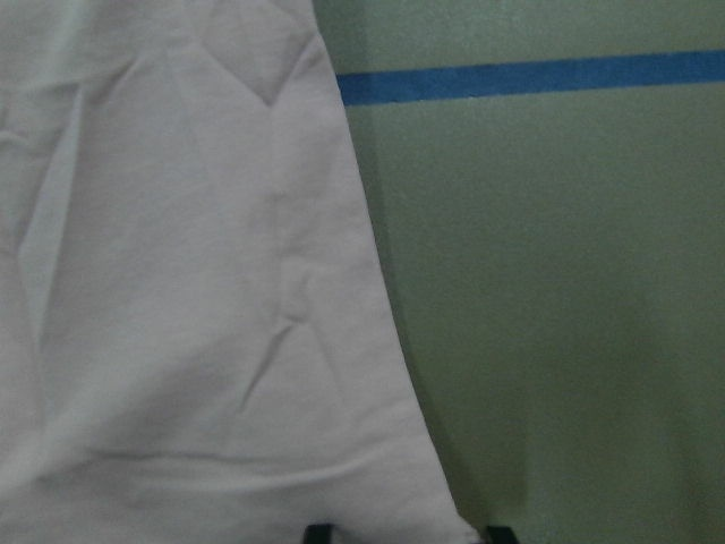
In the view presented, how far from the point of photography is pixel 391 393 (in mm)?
155

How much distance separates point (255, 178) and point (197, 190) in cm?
1.8

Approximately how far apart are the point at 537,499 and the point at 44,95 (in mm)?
193

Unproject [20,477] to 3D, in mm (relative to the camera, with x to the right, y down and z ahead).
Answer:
(-102, 61, 154)

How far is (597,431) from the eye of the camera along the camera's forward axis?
0.520ft

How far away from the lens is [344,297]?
0.158m

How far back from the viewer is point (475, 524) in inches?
6.21

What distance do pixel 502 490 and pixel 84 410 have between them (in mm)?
126

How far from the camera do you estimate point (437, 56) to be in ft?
0.531

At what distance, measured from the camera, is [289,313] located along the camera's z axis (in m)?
0.156

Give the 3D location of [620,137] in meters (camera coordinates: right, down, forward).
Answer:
(0.079, -0.041, 0.161)

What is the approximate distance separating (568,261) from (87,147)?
0.491 feet

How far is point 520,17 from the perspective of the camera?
162 millimetres

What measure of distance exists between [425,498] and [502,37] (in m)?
0.141

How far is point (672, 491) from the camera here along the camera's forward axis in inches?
6.21

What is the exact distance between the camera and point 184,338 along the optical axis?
0.153m

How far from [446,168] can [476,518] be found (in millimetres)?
107

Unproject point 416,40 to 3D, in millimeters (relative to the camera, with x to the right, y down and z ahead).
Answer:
(16, -71, 162)
